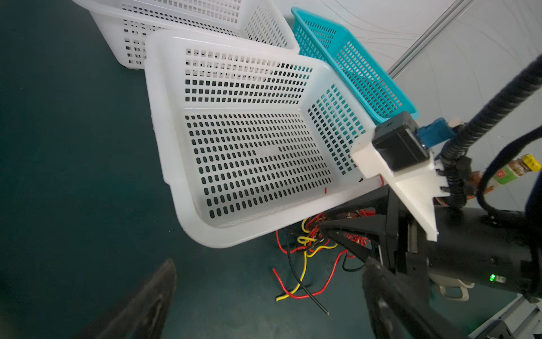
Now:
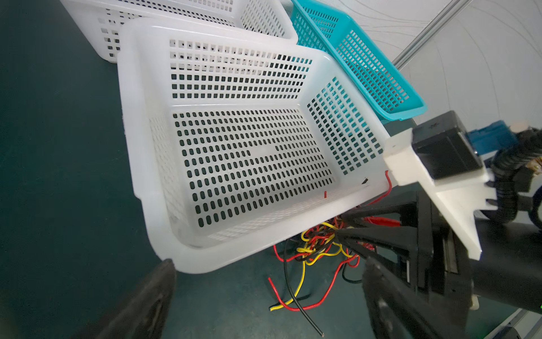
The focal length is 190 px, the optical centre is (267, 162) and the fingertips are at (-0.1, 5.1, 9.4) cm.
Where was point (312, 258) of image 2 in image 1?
[312, 250]
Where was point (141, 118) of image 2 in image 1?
[167, 116]
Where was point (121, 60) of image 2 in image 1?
[148, 67]
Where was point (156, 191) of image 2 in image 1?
[182, 178]
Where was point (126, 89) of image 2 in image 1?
[153, 92]
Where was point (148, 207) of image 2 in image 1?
[176, 191]
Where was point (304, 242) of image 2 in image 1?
[305, 234]
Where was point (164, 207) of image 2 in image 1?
[189, 192]
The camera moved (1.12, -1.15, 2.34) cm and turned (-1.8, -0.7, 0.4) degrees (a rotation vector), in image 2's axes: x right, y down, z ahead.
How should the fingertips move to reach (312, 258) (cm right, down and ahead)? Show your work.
Same point in image 1: (312, 250)
Lens distortion: small
Without the rotation = (312, 250) rotated by (1.8, 0.7, -0.4) degrees = (314, 243)
Disparity in y = 243 - 258 = -15 px
Pixels from centre = 243 - 162 = 81 px
Depth = (focal length × move down - pixels from centre × move ahead) / disparity = (190 × (-1.15) - 81 × 2.34) / (-15) = (-218.5 - 189.54) / (-15) = -408.04 / (-15) = 27.2 cm
Right of the camera ≈ 6.5 cm
Down from the camera ≈ 12.8 cm
From the fingertips = (right, down, depth) - fingertips = (6.5, 12.8, 27.2) - (-0.1, 5.1, 9.4) = (6.6, 7.7, 17.8) cm
Would the fingertips close on that exact spot? no
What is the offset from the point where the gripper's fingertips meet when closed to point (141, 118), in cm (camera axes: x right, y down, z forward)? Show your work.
Same point in image 1: (167, 116)
Lens distortion: small
Without the rotation = (167, 116) rotated by (1.8, 0.7, -0.4) degrees = (169, 111)
Disparity in x = 169 - 141 = 28 px
Pixels from centre = 169 - 267 = -98 px
Depth = (focal length × move right - pixels from centre × move ahead) / disparity = (190 × 1.12 - (-98) × 2.34) / 28 = (212.8 - (-229.32)) / 28 = 442.12 / 28 = 15.8 cm
Right of the camera ≈ -10.5 cm
Down from the camera ≈ -3.4 cm
From the fingertips = (right, down, depth) - fingertips = (-10.5, -3.4, 15.8) - (-0.1, 5.1, 9.4) = (-10.4, -8.5, 6.4) cm
Would the fingertips close on that exact spot? no
